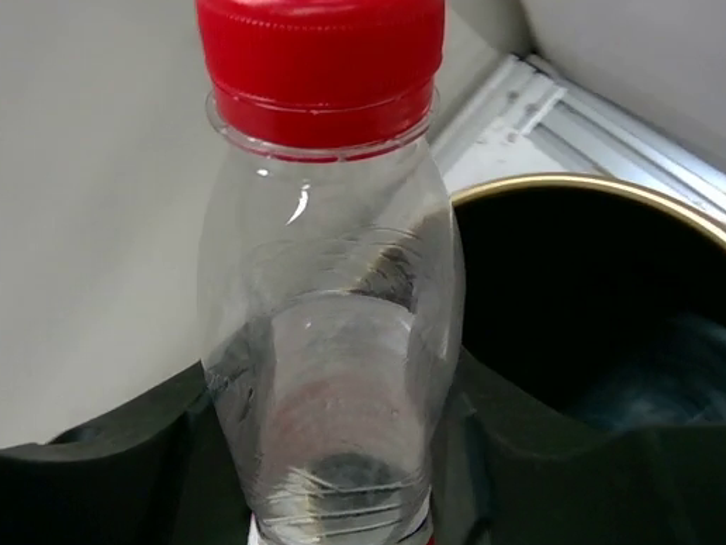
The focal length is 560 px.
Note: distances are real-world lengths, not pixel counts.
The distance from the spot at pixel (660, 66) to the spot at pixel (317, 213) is 0.432 metres.
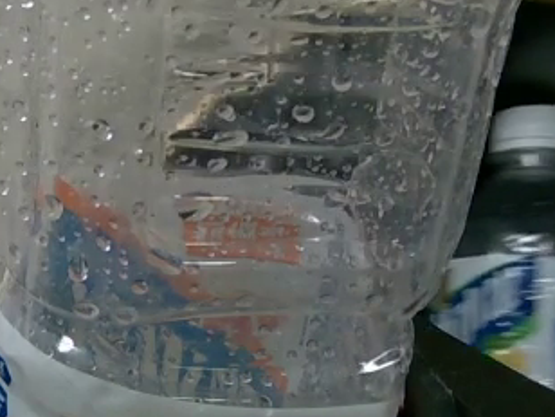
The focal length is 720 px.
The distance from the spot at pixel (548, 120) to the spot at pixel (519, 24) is 0.049 metres.
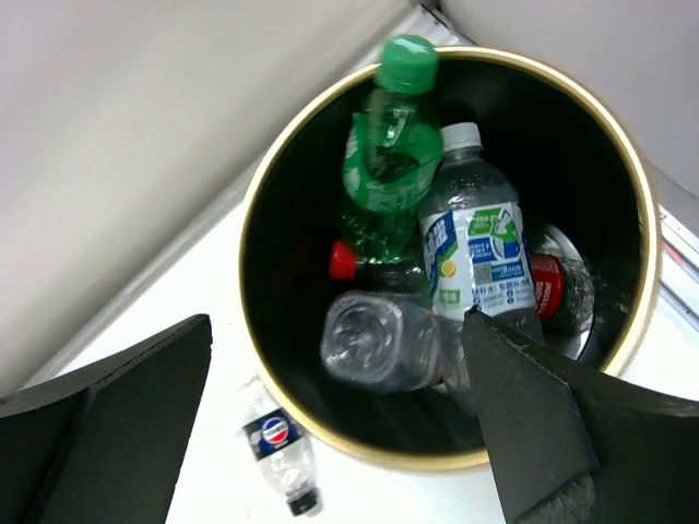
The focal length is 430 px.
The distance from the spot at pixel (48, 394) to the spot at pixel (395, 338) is 0.208 metres.
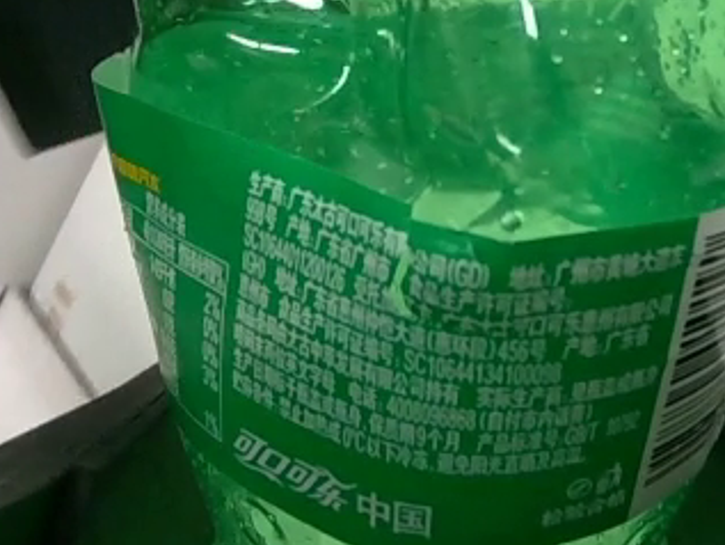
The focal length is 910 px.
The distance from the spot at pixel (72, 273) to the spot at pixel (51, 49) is 0.565 metres.
